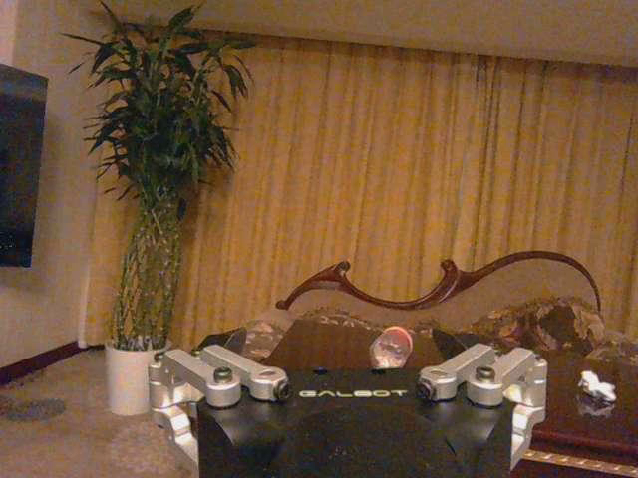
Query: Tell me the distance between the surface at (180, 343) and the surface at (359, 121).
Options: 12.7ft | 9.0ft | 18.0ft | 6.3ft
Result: 6.3ft
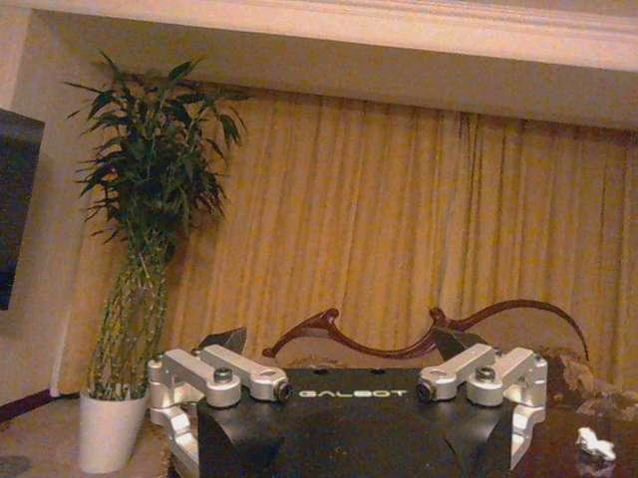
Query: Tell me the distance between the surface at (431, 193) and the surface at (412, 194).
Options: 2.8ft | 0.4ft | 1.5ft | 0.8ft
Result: 0.4ft
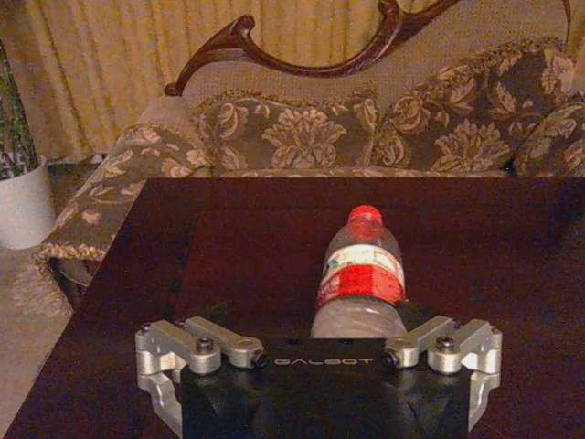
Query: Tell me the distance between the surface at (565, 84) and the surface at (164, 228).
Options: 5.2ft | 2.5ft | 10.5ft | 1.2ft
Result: 5.2ft
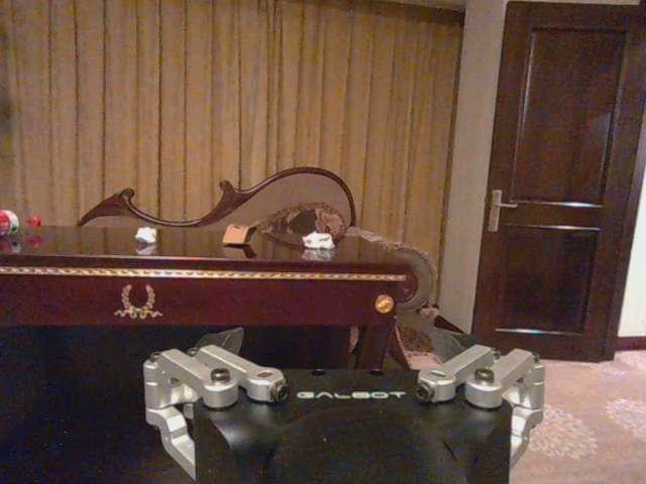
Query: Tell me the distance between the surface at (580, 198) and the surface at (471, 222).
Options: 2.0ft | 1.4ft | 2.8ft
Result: 2.0ft
